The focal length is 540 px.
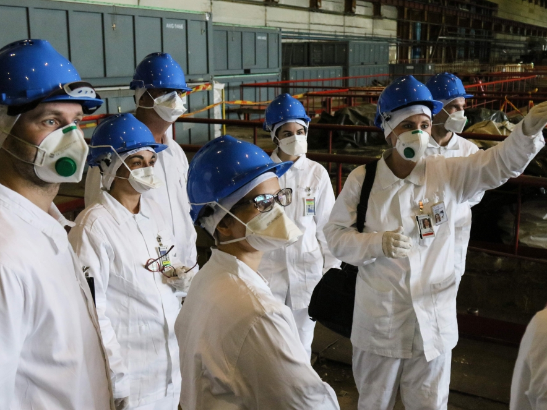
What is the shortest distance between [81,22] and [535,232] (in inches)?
321

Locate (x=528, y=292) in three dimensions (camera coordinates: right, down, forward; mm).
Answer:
(2349, 808, 4913)

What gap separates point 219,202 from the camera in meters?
1.87

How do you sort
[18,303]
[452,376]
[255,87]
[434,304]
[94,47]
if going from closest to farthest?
[18,303]
[434,304]
[452,376]
[94,47]
[255,87]

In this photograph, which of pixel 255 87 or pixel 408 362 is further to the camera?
pixel 255 87

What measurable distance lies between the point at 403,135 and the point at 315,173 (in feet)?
3.83

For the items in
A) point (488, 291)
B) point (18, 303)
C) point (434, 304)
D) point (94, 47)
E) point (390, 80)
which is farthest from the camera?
point (390, 80)

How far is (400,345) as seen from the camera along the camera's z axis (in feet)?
8.71

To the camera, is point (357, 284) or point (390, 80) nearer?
point (357, 284)

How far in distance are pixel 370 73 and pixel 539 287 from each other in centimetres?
2188

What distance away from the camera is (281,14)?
2178 cm

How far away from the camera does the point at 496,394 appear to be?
3.58 metres

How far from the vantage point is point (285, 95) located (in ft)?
13.4

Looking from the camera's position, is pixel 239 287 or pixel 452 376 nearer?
pixel 239 287

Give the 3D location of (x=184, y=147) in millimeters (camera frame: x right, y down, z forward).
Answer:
(-894, -580, 5412)

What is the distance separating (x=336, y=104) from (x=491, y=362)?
589 inches

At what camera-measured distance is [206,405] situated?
1.53m

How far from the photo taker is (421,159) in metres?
2.90

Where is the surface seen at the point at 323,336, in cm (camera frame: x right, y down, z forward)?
(42, 108, 442)

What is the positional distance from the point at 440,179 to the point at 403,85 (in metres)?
0.54

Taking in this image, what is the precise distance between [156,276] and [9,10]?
7480 mm

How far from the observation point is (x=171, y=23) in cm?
1159

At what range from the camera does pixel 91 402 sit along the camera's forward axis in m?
1.77
